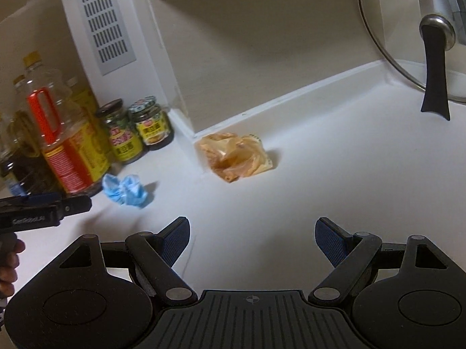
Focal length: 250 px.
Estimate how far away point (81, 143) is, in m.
0.374
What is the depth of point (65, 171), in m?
0.365
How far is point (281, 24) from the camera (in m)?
0.351
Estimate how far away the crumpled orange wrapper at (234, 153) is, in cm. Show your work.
Physical size ≈ 8.0 cm
Edge pixels: (206, 162), (262, 145)
Apparent size = sqrt((262 - 206)^2 + (162 - 145)^2) = 59 px
Distance from the camera = focal length * physical size / apparent size = 250 * 8.0 / 59 = 33.9 cm
